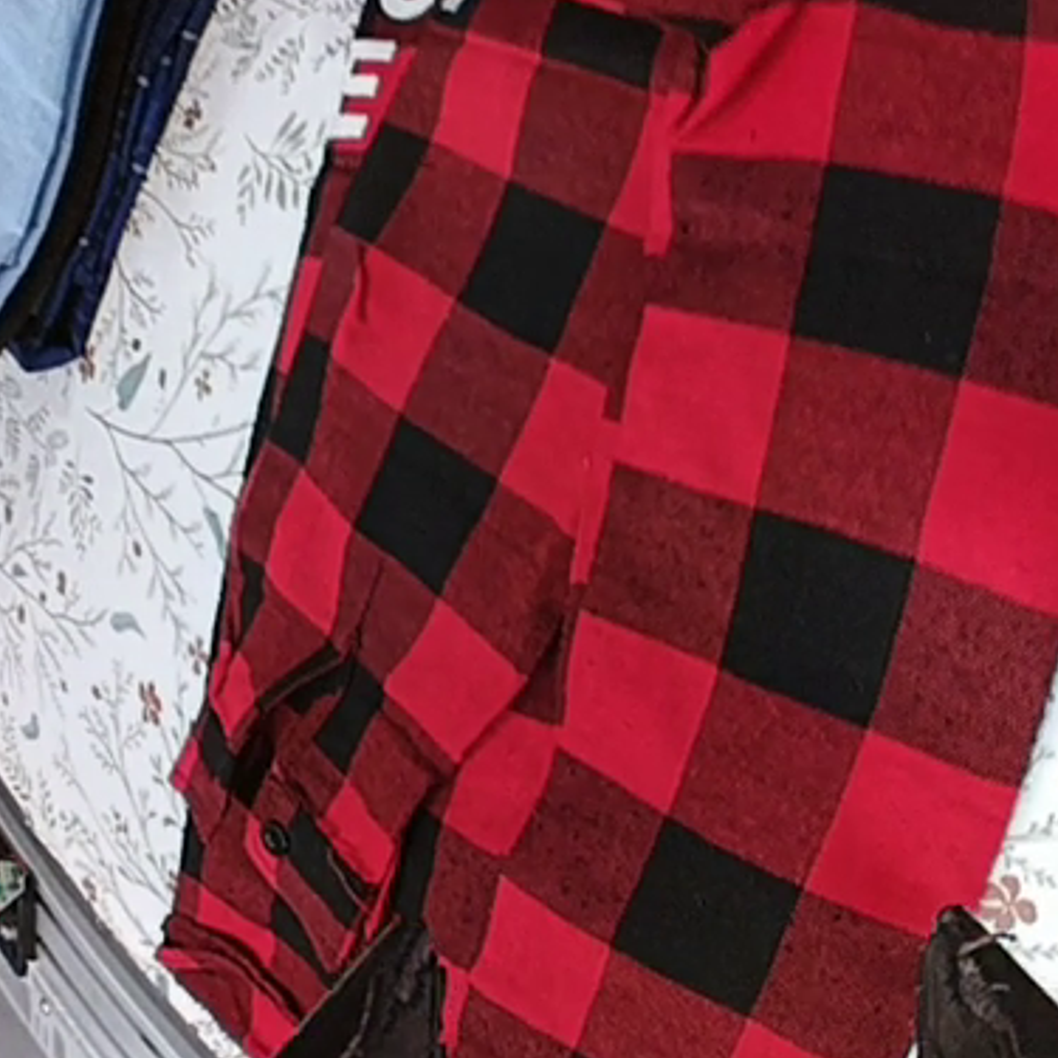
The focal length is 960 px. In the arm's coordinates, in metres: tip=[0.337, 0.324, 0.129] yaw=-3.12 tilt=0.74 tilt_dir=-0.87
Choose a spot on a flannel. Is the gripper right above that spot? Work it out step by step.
Flannel: pixel (689, 444)
Going straight down, the gripper lands at: (940, 764)
Error right in the picture ≈ -0.053 m
Error up in the picture ≈ 0.071 m
Picture right, in the arm's axes = (cos(yaw), sin(yaw)) = (cos(-3.12), sin(-3.12)) = (-1.000, -0.022)
Picture up, in the arm's axes = (-sin(yaw), cos(yaw)) = (0.022, -1.000)
Move = error right · picture right + error up · picture up = -0.053 · (-1.000, -0.022) + 0.071 · (0.022, -1.000) = (0.055, -0.070) m
Goal = tip + move = (0.337, 0.324) + (0.055, -0.070) = (0.392, 0.254) m
Length of the move = √(0.055² + (-0.070)²) = 0.089 m
Lined up (within 0.02 m)? 0.089 ≥ 0.02, so no
